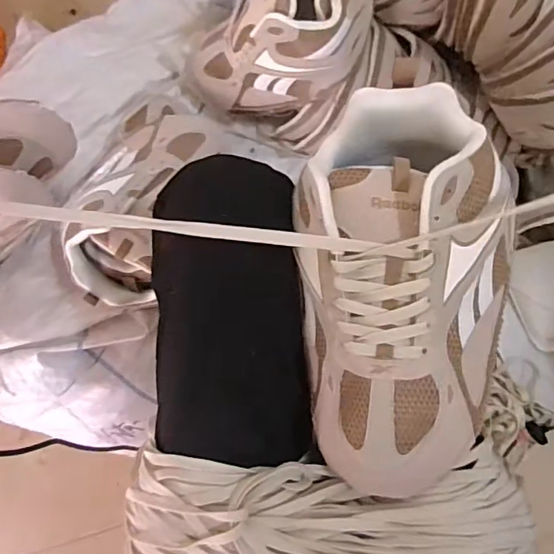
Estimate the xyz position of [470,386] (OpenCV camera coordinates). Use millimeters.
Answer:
(132, 75, 340)

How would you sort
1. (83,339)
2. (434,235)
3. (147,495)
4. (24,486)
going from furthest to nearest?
(24,486), (83,339), (147,495), (434,235)

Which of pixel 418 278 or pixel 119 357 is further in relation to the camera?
pixel 119 357

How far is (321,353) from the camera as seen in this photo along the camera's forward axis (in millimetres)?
362

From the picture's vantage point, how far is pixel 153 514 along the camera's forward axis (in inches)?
13.84

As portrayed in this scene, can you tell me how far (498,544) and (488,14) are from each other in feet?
1.608

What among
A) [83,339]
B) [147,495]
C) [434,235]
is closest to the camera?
[434,235]

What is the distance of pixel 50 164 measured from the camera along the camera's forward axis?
1.960ft

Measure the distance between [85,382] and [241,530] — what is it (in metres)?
0.372

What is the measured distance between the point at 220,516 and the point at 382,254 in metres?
0.204

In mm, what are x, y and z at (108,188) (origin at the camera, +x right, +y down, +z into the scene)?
(-190, -98, 595)

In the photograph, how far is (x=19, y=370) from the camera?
613 mm

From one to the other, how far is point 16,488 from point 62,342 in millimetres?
279

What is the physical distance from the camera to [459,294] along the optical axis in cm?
33.4

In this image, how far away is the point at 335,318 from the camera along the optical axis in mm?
341

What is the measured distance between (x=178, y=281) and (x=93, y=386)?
13.54 inches

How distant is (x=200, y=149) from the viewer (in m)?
0.630

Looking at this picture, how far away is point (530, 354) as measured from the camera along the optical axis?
67.0 centimetres

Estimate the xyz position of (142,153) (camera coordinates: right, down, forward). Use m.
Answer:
(-0.159, -0.145, 0.629)

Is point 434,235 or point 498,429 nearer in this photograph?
point 434,235

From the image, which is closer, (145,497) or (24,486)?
(145,497)

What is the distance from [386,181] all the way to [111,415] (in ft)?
1.606

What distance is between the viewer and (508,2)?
0.511 meters
